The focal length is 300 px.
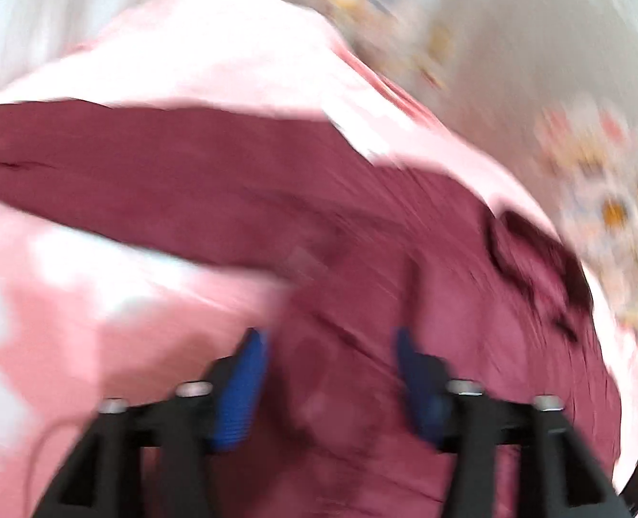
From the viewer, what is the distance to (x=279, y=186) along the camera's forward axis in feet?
0.66

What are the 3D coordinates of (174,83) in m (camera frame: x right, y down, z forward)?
(-0.172, -0.204, 0.270)

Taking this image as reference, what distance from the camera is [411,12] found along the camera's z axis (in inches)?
13.73

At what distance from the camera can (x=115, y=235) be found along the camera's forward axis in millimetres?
142

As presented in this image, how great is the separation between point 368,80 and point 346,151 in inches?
12.52

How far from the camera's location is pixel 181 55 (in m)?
0.28

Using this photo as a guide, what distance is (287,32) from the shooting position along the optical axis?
0.36 meters

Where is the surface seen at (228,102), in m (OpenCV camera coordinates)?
(-0.105, -0.179, 0.294)

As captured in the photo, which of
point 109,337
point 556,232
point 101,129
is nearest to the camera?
point 109,337

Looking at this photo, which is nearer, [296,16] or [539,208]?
[296,16]

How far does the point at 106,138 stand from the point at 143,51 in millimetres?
215

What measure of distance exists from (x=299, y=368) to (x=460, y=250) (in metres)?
0.21

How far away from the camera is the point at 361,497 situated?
104 mm

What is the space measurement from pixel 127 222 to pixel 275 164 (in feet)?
0.38

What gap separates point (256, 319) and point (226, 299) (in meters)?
0.02

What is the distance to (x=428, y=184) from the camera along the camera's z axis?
311 millimetres

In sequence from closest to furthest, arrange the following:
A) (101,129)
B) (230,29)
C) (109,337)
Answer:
(109,337), (101,129), (230,29)

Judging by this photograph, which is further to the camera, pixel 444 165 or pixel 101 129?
pixel 444 165

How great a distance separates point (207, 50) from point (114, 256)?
1.040 ft

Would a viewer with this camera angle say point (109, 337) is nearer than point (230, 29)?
Yes

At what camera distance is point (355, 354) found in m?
0.15

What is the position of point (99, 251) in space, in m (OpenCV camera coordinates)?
(-0.129, -0.004, 0.138)

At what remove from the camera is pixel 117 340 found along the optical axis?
4.68 inches
